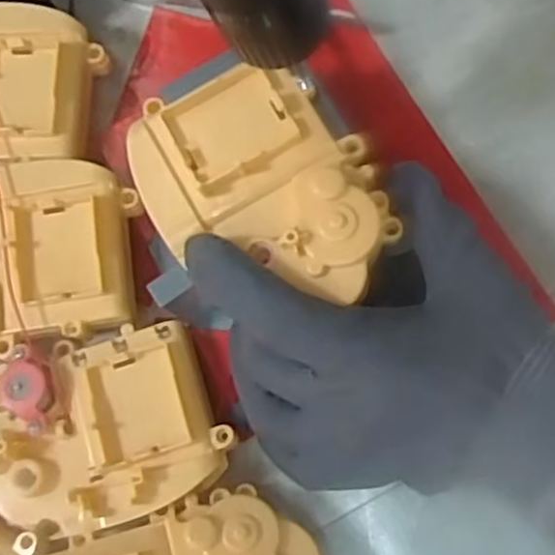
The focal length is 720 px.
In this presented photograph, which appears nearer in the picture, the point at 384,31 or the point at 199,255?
the point at 199,255

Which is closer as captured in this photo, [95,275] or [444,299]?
[444,299]

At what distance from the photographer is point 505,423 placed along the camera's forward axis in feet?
0.727

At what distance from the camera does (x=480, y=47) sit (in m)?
0.315

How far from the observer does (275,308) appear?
227 millimetres

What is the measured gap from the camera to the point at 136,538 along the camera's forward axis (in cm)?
25.4

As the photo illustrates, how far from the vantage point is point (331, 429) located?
0.248 metres

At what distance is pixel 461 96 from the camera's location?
1.016 feet

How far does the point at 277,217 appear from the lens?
0.252 m

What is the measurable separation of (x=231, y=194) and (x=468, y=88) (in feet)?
0.407

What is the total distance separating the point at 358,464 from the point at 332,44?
0.181m

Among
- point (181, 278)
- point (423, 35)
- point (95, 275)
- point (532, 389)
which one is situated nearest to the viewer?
point (532, 389)

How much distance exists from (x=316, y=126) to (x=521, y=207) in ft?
0.321

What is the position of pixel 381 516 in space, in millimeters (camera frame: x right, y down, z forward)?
(41, 95, 279)

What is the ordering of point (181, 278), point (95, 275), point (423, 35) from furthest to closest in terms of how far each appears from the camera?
point (423, 35) → point (95, 275) → point (181, 278)

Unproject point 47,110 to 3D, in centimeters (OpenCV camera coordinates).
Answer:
(-9.3, -6.7, 30.4)

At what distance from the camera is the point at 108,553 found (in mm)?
250

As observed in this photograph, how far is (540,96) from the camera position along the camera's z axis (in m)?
0.303

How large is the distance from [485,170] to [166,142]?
0.431 feet

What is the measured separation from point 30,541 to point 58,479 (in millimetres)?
25

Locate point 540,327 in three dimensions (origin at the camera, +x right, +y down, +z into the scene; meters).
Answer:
(0.088, 0.017, 0.237)

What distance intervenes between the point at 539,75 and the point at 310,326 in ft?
0.541

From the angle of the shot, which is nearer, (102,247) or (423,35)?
(102,247)
